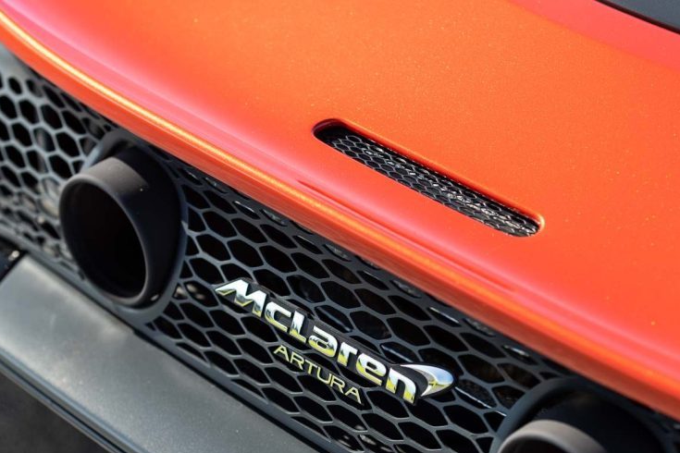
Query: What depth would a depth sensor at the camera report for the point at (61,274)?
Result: Roughly 1.44 metres from the viewpoint.
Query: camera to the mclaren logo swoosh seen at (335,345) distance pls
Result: Its depth is about 1.25 metres.
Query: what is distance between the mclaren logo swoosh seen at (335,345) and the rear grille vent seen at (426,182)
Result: Somewhere around 0.14 metres.
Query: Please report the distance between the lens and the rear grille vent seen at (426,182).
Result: Around 1.19 metres.
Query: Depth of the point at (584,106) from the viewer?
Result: Close to 1.23 metres.
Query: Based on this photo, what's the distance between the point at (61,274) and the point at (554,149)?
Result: They're about 0.45 metres apart.
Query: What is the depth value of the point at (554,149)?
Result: Its depth is about 1.21 metres.
